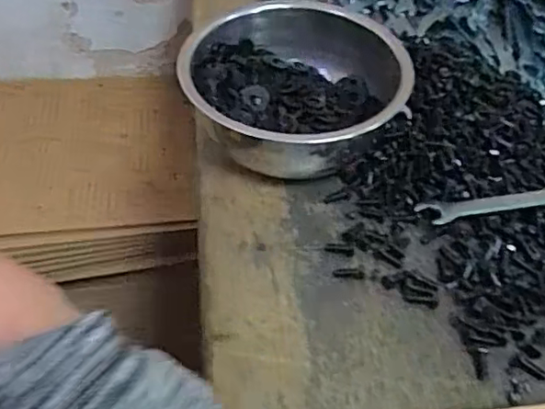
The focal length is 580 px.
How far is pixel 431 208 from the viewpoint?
0.432m

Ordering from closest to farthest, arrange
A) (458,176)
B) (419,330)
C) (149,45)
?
(419,330), (458,176), (149,45)

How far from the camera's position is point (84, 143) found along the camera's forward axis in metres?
0.875

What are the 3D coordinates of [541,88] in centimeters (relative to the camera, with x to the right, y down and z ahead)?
(25.6, -11.0, 54.4)

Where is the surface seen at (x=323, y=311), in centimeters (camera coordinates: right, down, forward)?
(3.3, 6.8, 38.4)

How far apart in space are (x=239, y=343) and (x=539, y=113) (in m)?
0.340

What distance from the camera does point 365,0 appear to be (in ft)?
2.085

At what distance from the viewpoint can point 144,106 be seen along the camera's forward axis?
90.6 centimetres

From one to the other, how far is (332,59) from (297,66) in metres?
0.032

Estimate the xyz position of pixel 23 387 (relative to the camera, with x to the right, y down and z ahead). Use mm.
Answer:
(-89, 65, 216)

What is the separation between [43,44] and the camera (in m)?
0.871

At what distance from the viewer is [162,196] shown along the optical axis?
0.814 meters

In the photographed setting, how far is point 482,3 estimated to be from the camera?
605mm

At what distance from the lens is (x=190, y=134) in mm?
880

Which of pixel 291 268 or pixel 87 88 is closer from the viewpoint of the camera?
pixel 291 268

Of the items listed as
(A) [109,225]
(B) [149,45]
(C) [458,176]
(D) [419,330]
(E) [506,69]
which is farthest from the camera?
(B) [149,45]

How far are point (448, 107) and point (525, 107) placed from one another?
7.5 centimetres

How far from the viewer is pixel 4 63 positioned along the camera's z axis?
2.900ft

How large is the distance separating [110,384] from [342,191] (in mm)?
262

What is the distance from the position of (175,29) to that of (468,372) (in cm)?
69.6

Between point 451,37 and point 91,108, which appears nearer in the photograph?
point 451,37

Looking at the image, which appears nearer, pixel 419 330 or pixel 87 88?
pixel 419 330

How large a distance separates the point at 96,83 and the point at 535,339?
0.762 m
